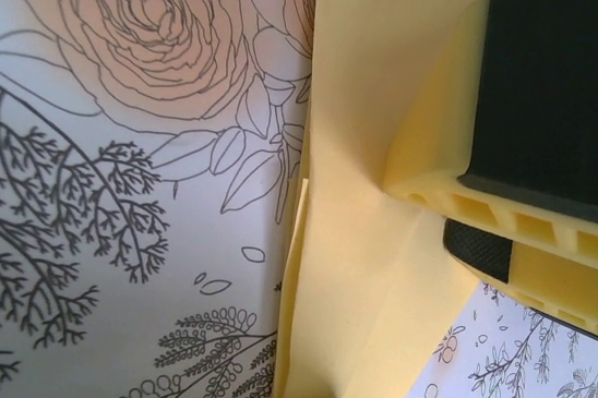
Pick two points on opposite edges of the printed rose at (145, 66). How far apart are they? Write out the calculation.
True span ≈ 3.2 cm
Edges: (70, 66), (251, 66)
Span in the image = 251 − 70 = 181 px
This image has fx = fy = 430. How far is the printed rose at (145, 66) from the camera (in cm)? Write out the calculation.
Distance = focal length × true span / span in the image = 430 × 3.2 / 181 = 7.6 cm
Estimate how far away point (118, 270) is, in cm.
6.9
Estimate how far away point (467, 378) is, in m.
0.137
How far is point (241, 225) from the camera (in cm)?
8.4
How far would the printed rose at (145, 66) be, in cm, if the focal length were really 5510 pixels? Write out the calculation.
Distance = focal length × true span / span in the image = 5510 × 3.2 / 181 = 97.4 cm
